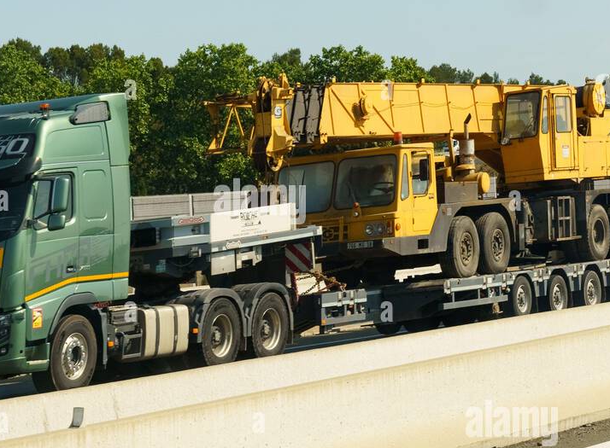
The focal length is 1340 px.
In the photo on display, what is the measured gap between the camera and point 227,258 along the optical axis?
18.7 metres

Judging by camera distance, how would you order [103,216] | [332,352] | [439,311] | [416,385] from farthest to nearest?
[439,311] > [103,216] > [332,352] > [416,385]

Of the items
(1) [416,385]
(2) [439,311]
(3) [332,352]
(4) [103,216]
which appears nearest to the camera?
(1) [416,385]

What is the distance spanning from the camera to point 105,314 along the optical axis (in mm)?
16304

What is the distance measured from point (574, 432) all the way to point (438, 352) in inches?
103

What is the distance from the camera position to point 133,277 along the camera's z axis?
18251 millimetres

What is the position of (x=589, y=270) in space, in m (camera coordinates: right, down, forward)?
(5.37, 0.87, 25.44)

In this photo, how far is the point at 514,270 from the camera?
23269 mm

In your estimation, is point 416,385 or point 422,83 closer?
point 416,385

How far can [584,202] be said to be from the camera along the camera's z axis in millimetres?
25357

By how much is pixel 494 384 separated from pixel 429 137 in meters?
11.2

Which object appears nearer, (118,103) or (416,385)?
(416,385)

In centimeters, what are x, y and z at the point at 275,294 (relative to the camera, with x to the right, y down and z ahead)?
(-42, 101, 1902)

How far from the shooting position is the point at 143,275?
1816 centimetres

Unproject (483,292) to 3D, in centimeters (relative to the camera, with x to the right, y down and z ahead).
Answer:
(297, 114, 2235)

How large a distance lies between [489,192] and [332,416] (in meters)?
13.3

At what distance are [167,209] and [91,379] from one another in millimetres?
16200

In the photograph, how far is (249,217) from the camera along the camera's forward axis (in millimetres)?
18987

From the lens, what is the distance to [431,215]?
21.3 metres

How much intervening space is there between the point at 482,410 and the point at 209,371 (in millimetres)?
2626

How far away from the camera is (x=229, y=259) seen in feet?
61.3

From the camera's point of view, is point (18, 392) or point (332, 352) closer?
point (332, 352)

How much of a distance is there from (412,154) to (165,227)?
4.93m
